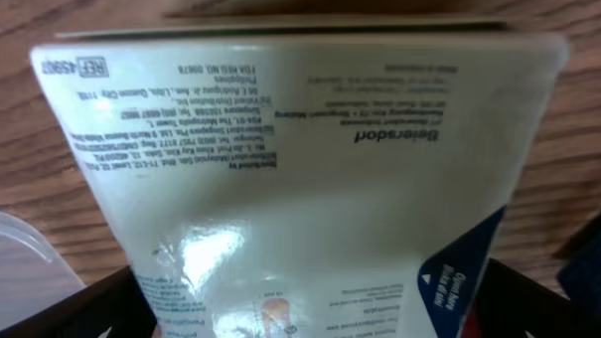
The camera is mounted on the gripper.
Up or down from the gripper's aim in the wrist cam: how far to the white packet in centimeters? 5 centimeters up
